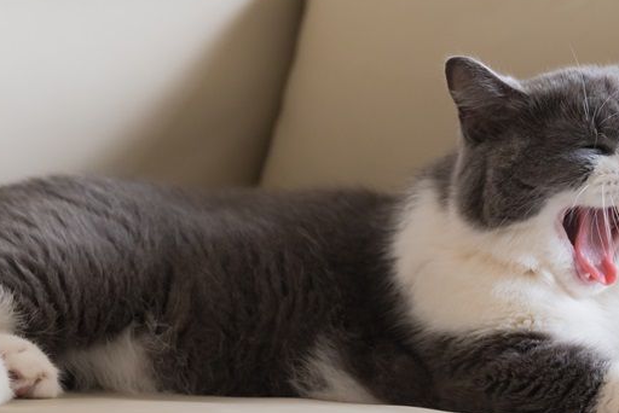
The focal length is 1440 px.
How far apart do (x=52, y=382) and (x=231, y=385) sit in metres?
0.22

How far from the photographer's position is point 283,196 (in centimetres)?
167

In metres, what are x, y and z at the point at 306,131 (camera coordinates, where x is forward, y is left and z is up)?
(1.85, 0.00, 0.10)

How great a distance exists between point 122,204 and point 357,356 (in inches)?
12.6

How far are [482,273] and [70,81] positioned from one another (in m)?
0.63

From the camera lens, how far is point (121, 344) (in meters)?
1.55

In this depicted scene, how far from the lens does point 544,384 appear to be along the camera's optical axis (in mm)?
1289

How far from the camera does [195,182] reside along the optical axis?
6.25 ft

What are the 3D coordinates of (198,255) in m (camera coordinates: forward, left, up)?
(1.58, 0.12, -0.05)

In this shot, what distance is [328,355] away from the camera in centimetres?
151

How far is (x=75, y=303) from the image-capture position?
1.54 m

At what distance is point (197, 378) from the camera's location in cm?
155

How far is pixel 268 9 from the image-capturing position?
6.37 ft

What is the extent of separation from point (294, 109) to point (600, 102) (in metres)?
0.61

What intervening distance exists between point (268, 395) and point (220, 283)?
0.13 metres

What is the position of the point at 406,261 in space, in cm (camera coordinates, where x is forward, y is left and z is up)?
(149, -10, -6)

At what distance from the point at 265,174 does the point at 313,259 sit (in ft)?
1.23

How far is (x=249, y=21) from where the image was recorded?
1919mm
